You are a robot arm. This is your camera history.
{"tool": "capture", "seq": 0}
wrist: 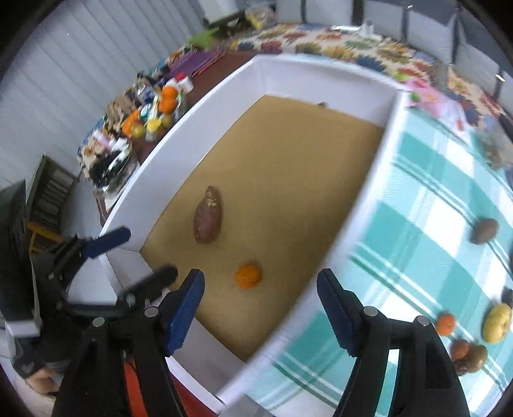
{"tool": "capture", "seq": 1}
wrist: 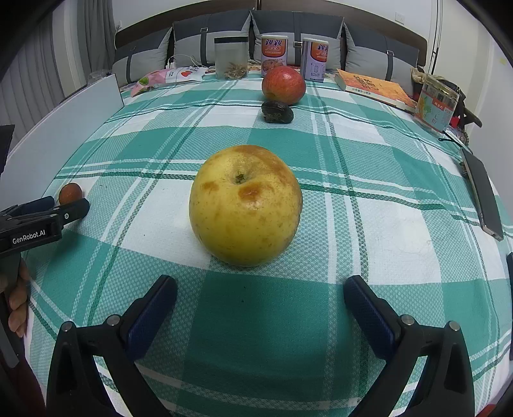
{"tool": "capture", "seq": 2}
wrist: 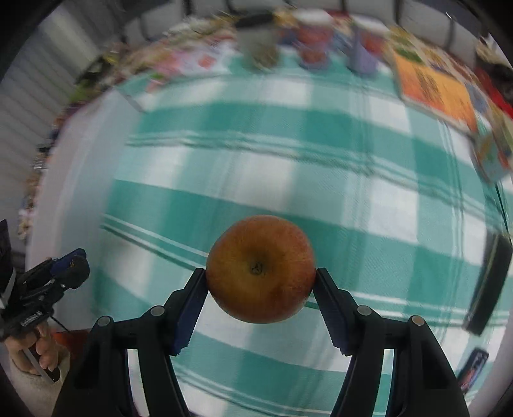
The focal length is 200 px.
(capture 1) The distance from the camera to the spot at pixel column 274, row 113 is 21.0 centimeters.
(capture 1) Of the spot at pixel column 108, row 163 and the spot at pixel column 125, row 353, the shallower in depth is the spot at pixel column 125, row 353.
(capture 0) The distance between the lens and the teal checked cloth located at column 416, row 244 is 21.1 centimeters.
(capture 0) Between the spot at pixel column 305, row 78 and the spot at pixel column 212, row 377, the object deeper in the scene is the spot at pixel column 305, row 78.
